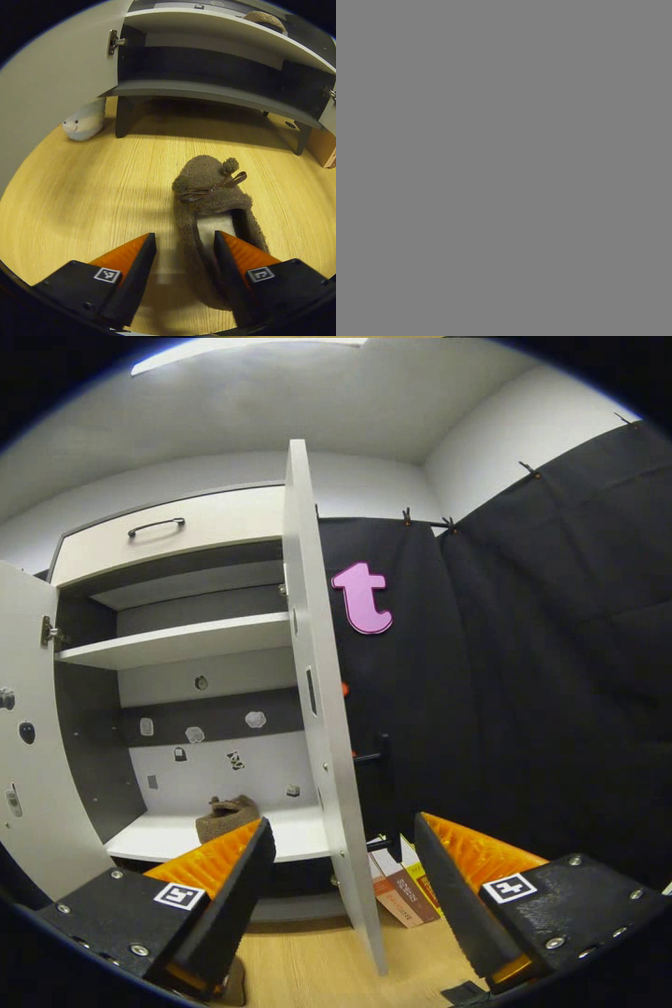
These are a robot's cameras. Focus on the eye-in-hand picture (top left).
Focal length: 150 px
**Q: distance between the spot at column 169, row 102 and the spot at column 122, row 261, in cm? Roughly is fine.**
It's about 49 centimetres.

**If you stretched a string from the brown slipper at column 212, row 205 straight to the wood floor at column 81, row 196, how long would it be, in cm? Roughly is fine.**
That's roughly 20 centimetres.

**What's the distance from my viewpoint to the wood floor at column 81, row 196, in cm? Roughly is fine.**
Somewhere near 21 centimetres.

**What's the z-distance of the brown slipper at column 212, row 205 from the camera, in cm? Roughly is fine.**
15 centimetres.

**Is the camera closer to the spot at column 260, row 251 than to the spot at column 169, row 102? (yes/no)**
yes

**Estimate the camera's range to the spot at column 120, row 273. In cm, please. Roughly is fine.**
Looks like 7 centimetres.

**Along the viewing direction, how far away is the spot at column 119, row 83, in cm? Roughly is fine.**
Depth: 25 centimetres.

